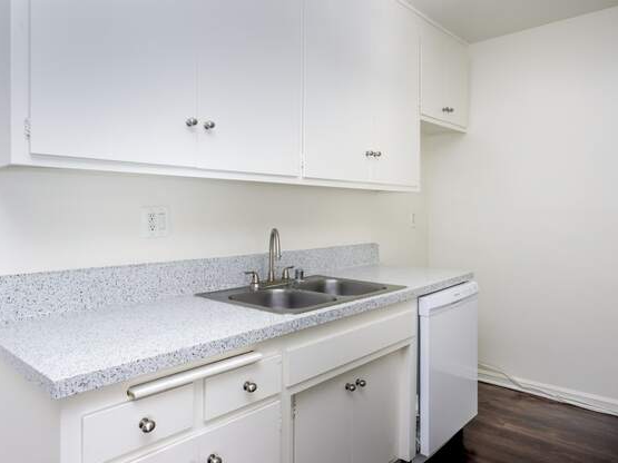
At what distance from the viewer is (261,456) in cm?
131

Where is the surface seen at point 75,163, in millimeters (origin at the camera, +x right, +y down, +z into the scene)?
(-626, -183, 1195)

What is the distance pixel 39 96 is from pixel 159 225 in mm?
685

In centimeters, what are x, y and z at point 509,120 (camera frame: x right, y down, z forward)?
(135, -75, 315)

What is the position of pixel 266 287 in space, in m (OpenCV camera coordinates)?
(-0.19, 0.24, 1.98)

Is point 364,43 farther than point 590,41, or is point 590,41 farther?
point 590,41

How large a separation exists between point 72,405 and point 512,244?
2.94m

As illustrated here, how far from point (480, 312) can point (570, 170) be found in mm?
1110

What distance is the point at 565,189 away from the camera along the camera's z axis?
2964 millimetres

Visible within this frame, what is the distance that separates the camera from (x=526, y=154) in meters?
3.11

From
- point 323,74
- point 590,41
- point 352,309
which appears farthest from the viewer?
point 590,41

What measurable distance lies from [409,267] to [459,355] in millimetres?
610

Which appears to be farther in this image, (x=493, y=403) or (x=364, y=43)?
(x=493, y=403)

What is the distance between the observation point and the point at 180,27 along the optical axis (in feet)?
4.55

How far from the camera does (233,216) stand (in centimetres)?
200

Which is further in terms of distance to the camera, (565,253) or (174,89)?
(565,253)

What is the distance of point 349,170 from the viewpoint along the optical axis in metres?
2.10

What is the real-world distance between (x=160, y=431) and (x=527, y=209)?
9.18 feet

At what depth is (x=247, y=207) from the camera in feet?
6.79

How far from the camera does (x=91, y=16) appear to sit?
47.1 inches

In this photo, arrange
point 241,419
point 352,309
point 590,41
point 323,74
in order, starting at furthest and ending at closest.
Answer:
point 590,41
point 323,74
point 352,309
point 241,419

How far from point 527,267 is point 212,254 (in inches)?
87.8

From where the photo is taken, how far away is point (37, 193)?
1378 millimetres
